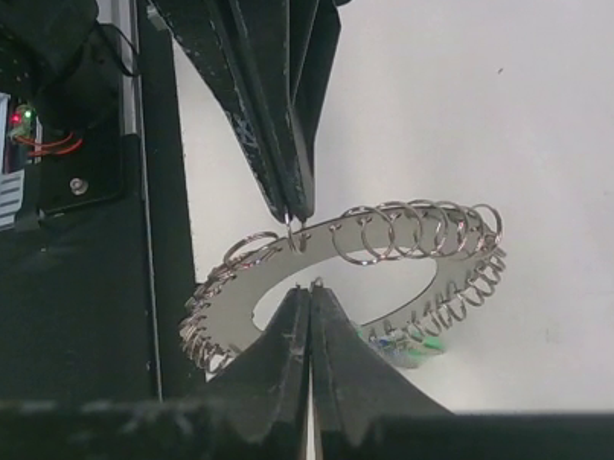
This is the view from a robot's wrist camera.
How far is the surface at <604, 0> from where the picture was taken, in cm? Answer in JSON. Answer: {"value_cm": 50.8}
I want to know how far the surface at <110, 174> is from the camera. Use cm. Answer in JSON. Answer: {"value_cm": 48.3}
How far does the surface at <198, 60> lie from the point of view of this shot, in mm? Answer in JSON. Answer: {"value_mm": 177}
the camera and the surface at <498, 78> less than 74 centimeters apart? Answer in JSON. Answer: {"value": true}
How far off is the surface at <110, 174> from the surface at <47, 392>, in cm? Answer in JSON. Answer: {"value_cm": 17.4}
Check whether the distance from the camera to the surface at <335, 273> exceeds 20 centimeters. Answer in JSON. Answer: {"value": true}
